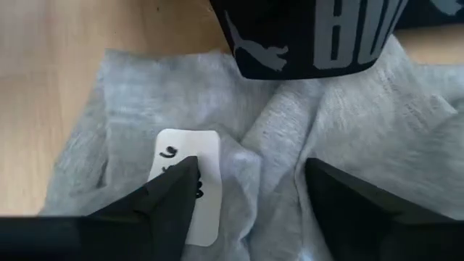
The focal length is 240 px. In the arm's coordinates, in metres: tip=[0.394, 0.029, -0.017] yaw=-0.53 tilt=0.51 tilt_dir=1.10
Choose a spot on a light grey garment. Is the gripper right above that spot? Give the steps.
Light grey garment: pixel (304, 130)
Where the gripper would land: (254, 171)
Gap right in the picture ~ 0.021 m
Gap up in the picture ~ 0.017 m
Picture right, in the arm's axes = (cos(yaw), sin(yaw)) = (cos(-0.53), sin(-0.53)) = (0.863, -0.506)
Picture up, in the arm's axes = (-sin(yaw), cos(yaw)) = (0.506, 0.863)
Move = gap right * picture right + gap up * picture up = 0.021 * (0.863, -0.506) + 0.017 * (0.506, 0.863) = (0.027, 0.004) m
New position = tip + move = (0.394, 0.029) + (0.027, 0.004) = (0.421, 0.033) m
Length of the move = sqrt(0.027**2 + 0.004**2) = 0.027 m
Lined up (within 0.02 m)? 0.027 >= 0.02, so no
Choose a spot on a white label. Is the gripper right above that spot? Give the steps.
White label: pixel (209, 185)
Where the gripper would land: (254, 171)
Gap right in the picture ~ -0.021 m
Gap up in the picture ~ -0.006 m
Picture right, in the arm's axes = (cos(yaw), sin(yaw)) = (cos(-0.53), sin(-0.53)) = (0.863, -0.506)
Picture up, in the arm's axes = (-sin(yaw), cos(yaw)) = (0.506, 0.863)
Move = gap right * picture right + gap up * picture up = -0.021 * (0.863, -0.506) + (-0.006) * (0.506, 0.863) = (-0.021, 0.005) m
New position = tip + move = (0.394, 0.029) + (-0.021, 0.005) = (0.373, 0.034) m
Length of the move = sqrt((-0.021)**2 + 0.005**2) = 0.022 m
Lined up (within 0.02 m)? 0.022 >= 0.02, so no
